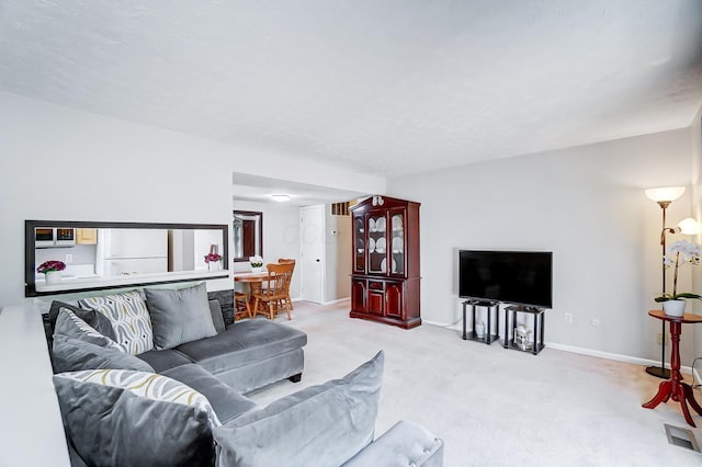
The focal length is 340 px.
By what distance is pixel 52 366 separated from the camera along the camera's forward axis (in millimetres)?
1417

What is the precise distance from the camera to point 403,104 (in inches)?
103

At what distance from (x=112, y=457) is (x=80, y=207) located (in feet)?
8.31

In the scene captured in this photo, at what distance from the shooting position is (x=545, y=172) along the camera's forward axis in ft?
13.5

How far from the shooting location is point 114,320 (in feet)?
8.11

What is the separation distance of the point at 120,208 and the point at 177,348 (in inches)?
52.3

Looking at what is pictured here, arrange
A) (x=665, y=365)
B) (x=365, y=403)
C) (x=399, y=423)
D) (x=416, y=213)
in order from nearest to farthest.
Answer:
(x=365, y=403) < (x=399, y=423) < (x=665, y=365) < (x=416, y=213)

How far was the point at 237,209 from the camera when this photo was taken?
6.31 metres

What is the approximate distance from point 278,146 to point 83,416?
3128 millimetres

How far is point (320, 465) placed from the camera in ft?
2.91

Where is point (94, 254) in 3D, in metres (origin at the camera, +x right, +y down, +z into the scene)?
(-2.25, 0.19, 2.96)

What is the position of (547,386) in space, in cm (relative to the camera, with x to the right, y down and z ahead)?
(175, 136, 301)

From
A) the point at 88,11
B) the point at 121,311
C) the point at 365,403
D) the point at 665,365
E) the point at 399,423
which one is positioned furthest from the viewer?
the point at 665,365

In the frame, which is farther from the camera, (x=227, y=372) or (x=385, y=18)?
(x=227, y=372)

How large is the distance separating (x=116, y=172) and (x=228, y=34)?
6.39 ft

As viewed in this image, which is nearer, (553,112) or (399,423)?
(399,423)

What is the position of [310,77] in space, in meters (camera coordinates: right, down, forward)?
(-0.26, -1.00, 2.17)

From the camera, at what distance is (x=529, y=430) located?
7.66 ft

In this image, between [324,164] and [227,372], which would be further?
[324,164]

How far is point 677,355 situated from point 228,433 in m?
3.30

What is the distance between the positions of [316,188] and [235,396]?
3.32m

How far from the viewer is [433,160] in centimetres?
451

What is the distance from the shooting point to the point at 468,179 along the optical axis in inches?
189
